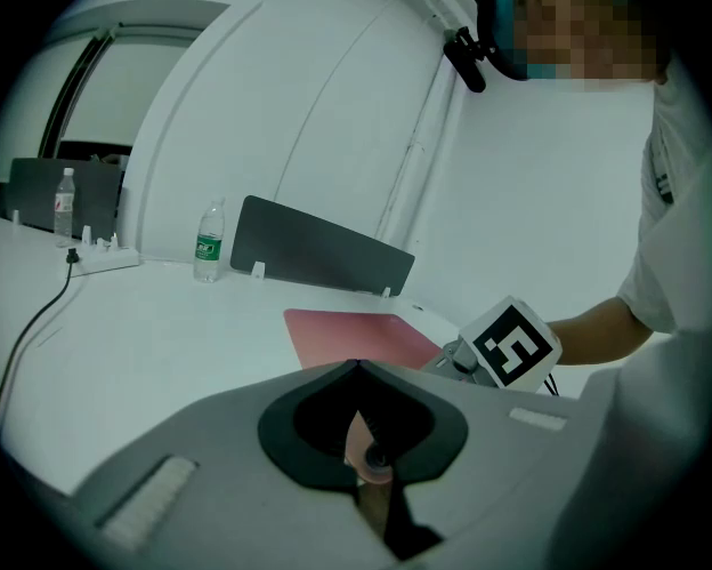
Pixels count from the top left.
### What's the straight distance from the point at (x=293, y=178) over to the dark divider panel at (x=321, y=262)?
about 34.2 centimeters

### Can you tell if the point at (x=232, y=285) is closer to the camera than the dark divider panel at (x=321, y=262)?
yes

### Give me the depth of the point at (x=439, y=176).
about 85.9 centimeters

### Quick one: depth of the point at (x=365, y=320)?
about 54.7 centimeters

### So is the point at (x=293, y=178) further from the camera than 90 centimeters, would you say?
no

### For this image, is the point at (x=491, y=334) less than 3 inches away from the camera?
no

